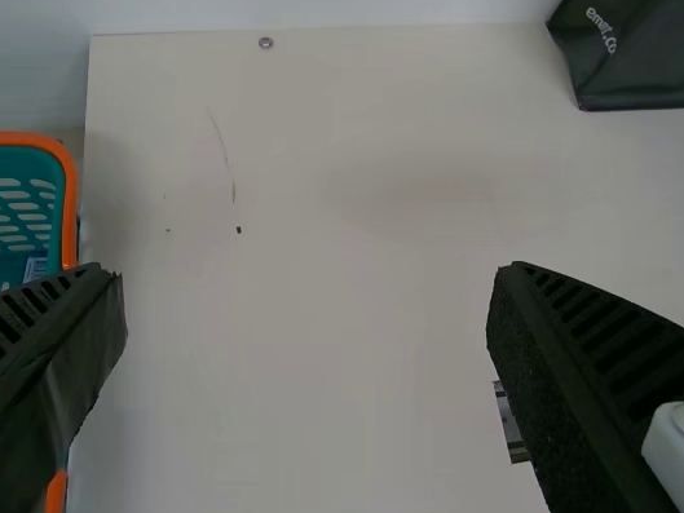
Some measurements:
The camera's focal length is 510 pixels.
Along the viewing direction, how far away is point (486, 410) in inches? A rough figure will do.
Answer:
16
Along the viewing direction, how far away is point (123, 104) in inches? A rough figure will do.
Answer:
18
Along the viewing direction, how far away is point (515, 500) in inches? A rough figure will do.
Answer:
15
Along the viewing direction, how far away is point (229, 74) in inches? A rough figure will do.
Answer:
19
Along the viewing direction, how far away is point (600, 345) in inches? A rough figure will do.
Answer:
3
